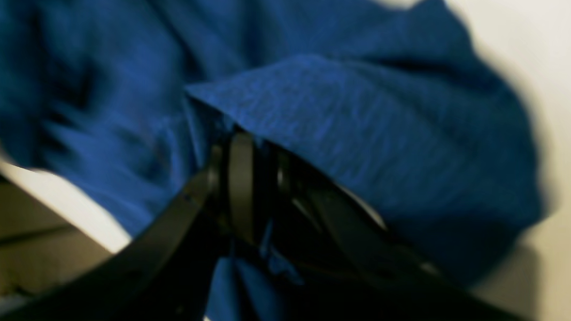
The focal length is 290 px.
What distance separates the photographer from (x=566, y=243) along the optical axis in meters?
0.09

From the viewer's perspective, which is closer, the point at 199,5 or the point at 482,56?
the point at 482,56

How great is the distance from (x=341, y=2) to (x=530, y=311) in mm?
121

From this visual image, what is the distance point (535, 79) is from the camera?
0.296ft

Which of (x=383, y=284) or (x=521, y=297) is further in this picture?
(x=521, y=297)

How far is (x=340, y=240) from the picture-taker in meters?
0.07

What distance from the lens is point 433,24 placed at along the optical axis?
95 mm

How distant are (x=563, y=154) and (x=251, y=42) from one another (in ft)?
0.37

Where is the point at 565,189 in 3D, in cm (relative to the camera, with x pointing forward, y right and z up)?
(8.8, 8.2, -0.9)

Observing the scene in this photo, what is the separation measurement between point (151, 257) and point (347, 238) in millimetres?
44

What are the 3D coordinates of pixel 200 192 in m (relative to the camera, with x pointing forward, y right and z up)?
(0.085, -0.025, -0.010)

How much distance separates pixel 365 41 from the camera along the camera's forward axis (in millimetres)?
104

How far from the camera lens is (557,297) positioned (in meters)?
0.09

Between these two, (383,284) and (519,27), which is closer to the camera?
(383,284)

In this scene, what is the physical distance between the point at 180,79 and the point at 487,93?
125 millimetres

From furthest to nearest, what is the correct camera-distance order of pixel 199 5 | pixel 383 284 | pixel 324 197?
pixel 199 5, pixel 324 197, pixel 383 284

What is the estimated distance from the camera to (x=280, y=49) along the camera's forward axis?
12.2 centimetres

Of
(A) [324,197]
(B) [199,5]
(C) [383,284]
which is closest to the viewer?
(C) [383,284]

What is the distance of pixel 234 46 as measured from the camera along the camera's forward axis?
5.04 inches

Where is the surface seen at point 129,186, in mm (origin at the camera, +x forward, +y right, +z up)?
(170, -92, -16)

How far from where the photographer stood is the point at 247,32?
124mm

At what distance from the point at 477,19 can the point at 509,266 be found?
78 millimetres
